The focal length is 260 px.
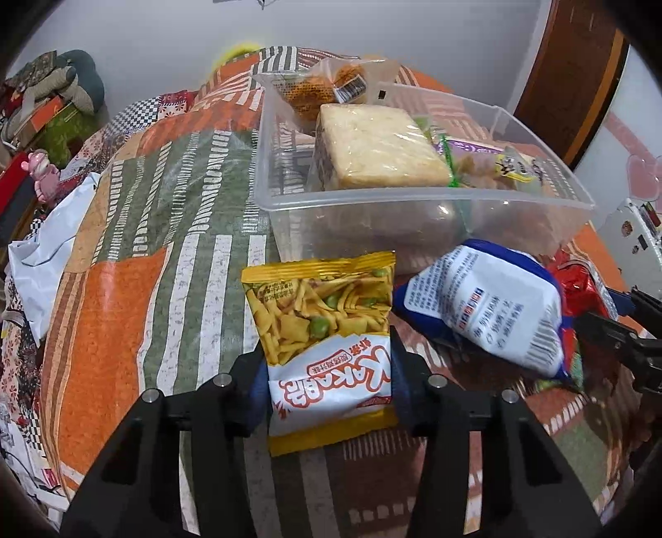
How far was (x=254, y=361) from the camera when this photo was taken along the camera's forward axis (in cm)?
8.9

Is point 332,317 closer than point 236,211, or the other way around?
point 332,317

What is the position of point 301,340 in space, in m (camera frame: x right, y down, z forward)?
(-0.011, 0.028, 0.094)

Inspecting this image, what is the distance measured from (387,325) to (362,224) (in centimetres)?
4.3

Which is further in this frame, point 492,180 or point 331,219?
point 492,180

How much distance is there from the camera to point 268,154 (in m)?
0.102

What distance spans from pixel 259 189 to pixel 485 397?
0.111 metres

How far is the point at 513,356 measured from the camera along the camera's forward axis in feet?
0.267

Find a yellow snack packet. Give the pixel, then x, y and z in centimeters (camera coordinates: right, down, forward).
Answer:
(323,315), at (-0.3, 1.8, 9.7)

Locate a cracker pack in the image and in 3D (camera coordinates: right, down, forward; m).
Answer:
[377,145], at (0.021, -0.058, 0.109)

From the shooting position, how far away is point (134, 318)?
13.1 centimetres

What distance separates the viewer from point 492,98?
146.8cm

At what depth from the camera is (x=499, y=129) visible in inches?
8.34

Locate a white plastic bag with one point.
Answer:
[46, 248]

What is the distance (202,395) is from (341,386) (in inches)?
1.97

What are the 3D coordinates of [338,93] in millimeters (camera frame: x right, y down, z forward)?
(5, -116, 141)

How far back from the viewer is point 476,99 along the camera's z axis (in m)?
1.484

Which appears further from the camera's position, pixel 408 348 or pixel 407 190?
pixel 408 348

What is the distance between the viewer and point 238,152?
0.681 ft

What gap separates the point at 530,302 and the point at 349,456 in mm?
105

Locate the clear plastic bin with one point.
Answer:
(372,215)
